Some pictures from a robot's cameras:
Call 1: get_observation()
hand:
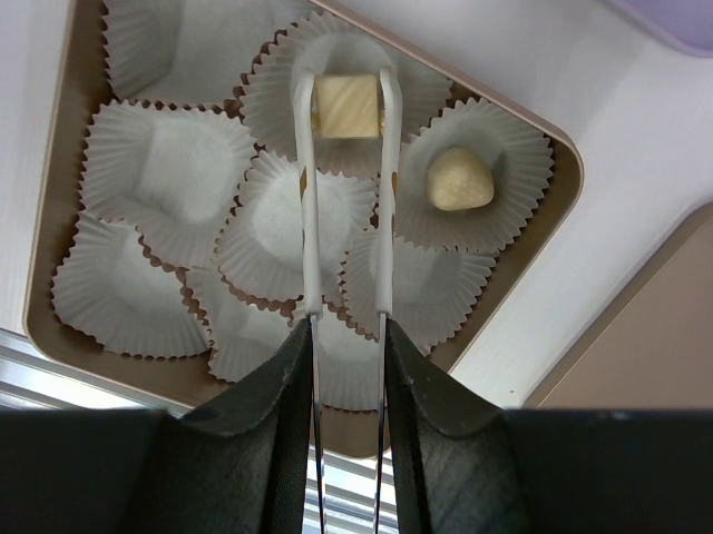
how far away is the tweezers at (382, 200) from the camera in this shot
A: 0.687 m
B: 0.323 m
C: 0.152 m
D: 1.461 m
C: 0.152 m
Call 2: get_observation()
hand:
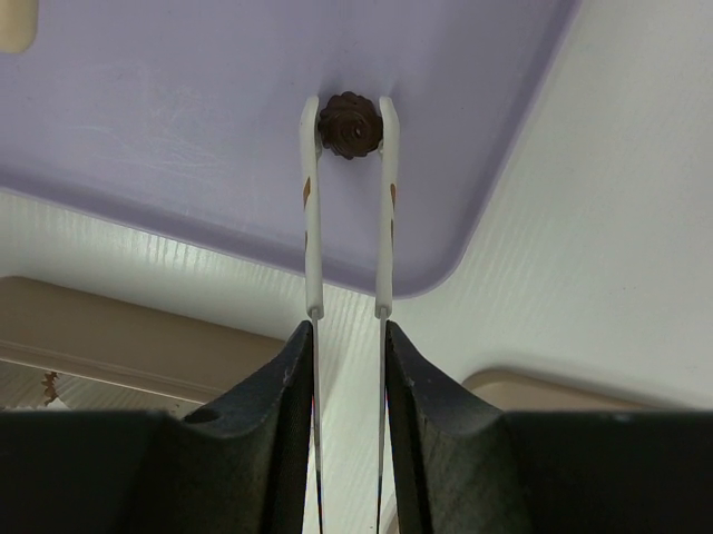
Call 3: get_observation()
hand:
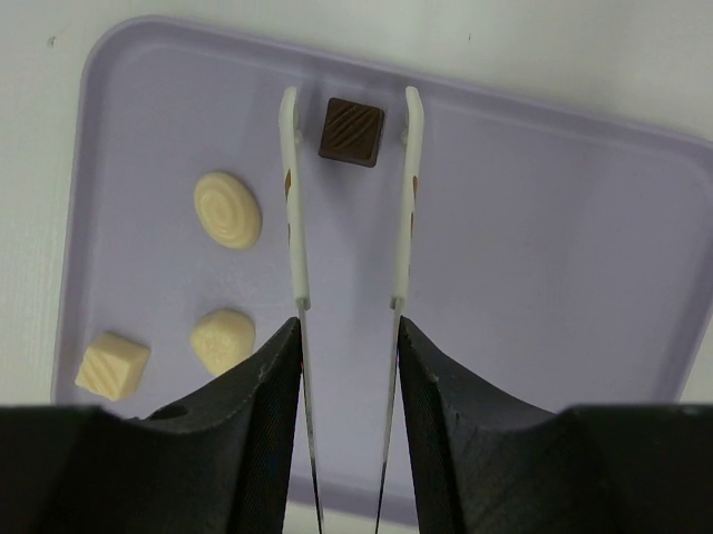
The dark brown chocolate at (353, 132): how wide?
0.026 m
